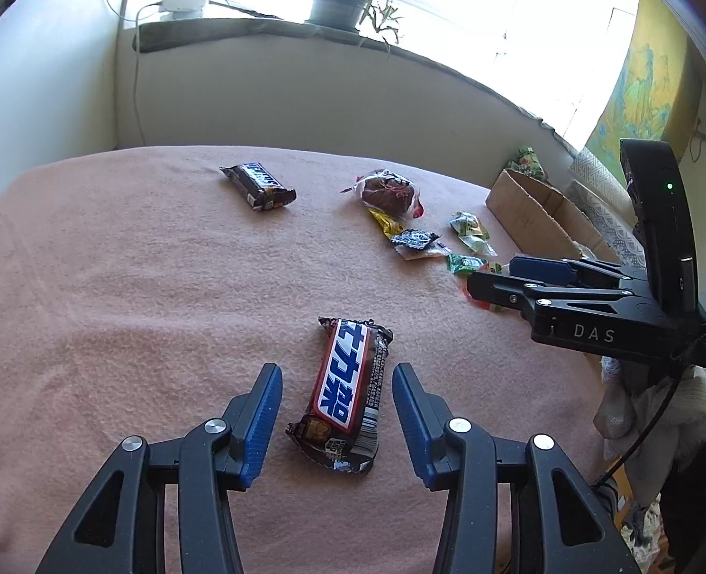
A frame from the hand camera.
The distance from the camera to pixel x=298, y=504 is 9 centimetres.
From the camera's viewpoint, the closer of pixel x=306, y=450 and pixel x=147, y=284 is pixel x=306, y=450.
Of the two, pixel x=349, y=461 and pixel x=180, y=324, the one nearest the camera is pixel x=349, y=461.
The z-distance from the camera to pixel x=462, y=159 is 83 centimetres.
